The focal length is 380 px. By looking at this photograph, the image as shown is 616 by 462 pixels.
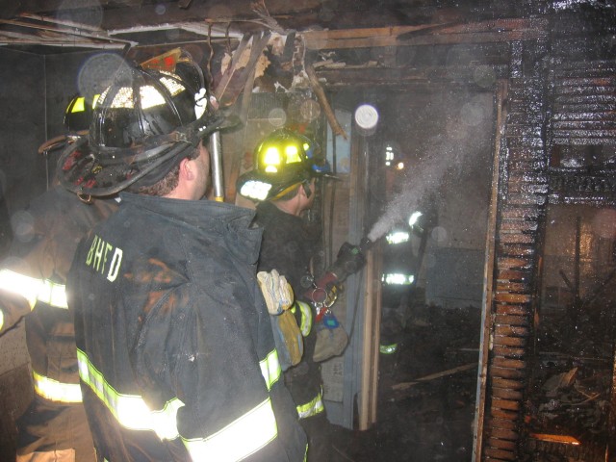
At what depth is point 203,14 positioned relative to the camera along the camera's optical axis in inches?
108

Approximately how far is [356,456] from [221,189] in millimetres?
3762

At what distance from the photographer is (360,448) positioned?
15.1ft

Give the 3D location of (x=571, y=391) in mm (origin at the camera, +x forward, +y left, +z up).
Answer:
(2590, -1815, -1105)

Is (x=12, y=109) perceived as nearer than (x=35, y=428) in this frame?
No

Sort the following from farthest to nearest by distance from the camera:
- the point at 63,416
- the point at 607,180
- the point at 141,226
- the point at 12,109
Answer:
the point at 12,109 → the point at 63,416 → the point at 607,180 → the point at 141,226

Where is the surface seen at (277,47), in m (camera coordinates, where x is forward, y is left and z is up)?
(3.13, 0.25, 1.53)

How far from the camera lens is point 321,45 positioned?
119 inches

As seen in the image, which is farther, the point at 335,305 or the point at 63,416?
the point at 335,305

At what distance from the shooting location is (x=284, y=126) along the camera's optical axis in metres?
3.97

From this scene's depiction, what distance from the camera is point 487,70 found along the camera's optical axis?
102 inches

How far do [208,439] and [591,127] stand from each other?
8.64 ft

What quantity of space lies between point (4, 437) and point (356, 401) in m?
3.79

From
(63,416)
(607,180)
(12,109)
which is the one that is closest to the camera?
(607,180)

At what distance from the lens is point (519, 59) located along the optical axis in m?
2.44

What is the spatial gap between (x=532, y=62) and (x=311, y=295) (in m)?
2.36

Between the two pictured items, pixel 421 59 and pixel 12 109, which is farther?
pixel 12 109

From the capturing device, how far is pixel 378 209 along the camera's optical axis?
6.63 metres

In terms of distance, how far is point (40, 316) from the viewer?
8.74 feet

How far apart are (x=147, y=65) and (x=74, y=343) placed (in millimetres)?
2023

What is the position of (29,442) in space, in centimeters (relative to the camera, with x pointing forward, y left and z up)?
(265, 197, -149)

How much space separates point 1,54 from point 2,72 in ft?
0.55

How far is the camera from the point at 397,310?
8.16m
